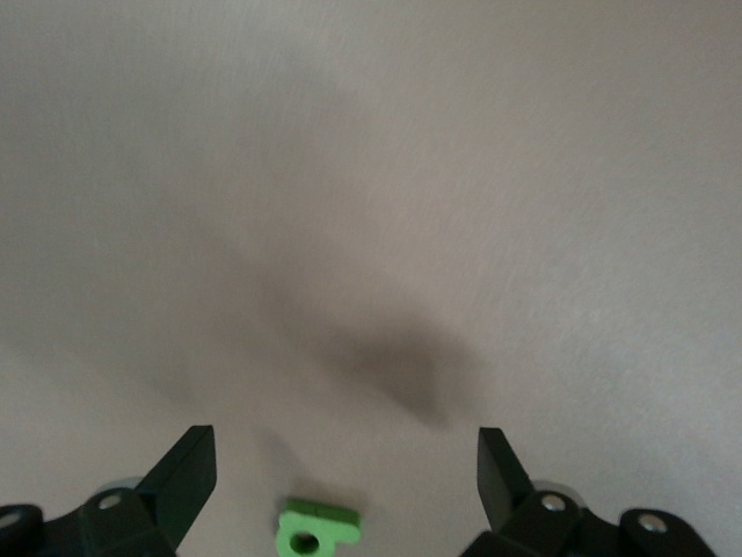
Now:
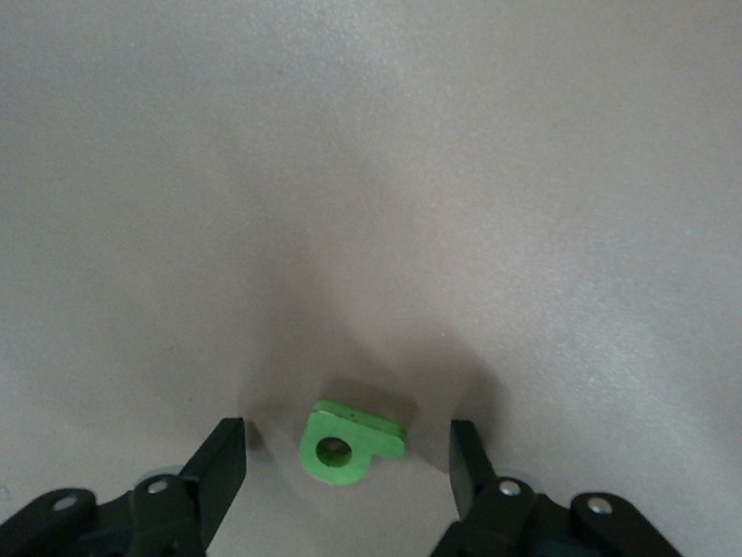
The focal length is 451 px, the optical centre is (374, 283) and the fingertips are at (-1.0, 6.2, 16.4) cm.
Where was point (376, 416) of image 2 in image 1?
[334, 508]
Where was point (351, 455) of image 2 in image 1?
[318, 544]
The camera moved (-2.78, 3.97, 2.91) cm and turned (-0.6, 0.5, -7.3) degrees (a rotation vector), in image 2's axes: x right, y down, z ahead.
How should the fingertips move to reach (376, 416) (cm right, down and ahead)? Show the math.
Match in image 1: (334, 508)
Lens distortion: small
Corrected for the turn = (334, 508) rotated by (0.6, -0.5, 7.3) degrees = (302, 495)
Parallax in y = 495 - 416 = 79 px
Pixels from centre = 495 - 283 = 212 px
Depth = (focal length * move down - pixels from centre * move ahead) / parallax = (451 * 3.97 - 212 * 2.91) / 79 = (1790.47 - 616.92) / 79 = 1173.55 / 79 = 14.9 cm
Right of the camera = (x - centre x) * depth / focal length = (376 - 374) * 14.9 / 451 = 0.1 cm
Down from the camera = (y - centre y) * depth / focal length = (416 - 283) * 14.9 / 451 = 4.4 cm
From the fingertips = (right, down, depth) - fingertips = (0.1, 4.4, 14.9) - (-1.0, 6.2, 16.4) = (1.1, -1.8, -1.5) cm
Between the fingers? no
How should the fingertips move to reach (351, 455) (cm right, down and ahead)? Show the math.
Match in image 1: (318, 544)
Lens distortion: small
Corrected for the turn = (318, 544) rotated by (0.6, -0.5, 7.3) degrees = (282, 529)
Parallax in y = 529 - 455 = 74 px
Pixels from centre = 529 - 283 = 246 px
Depth = (focal length * move down - pixels from centre * move ahead) / parallax = (451 * 3.97 - 246 * 2.91) / 74 = (1790.47 - 715.86) / 74 = 1074.61 / 74 = 14.5 cm
Right of the camera = (x - centre x) * depth / focal length = (351 - 374) * 14.5 / 451 = -0.7 cm
Down from the camera = (y - centre y) * depth / focal length = (455 - 283) * 14.5 / 451 = 5.5 cm
From the fingertips = (right, down, depth) - fingertips = (-0.7, 5.5, 14.5) - (-1.0, 6.2, 16.4) = (0.3, -0.7, -1.9) cm
Between the fingers? yes
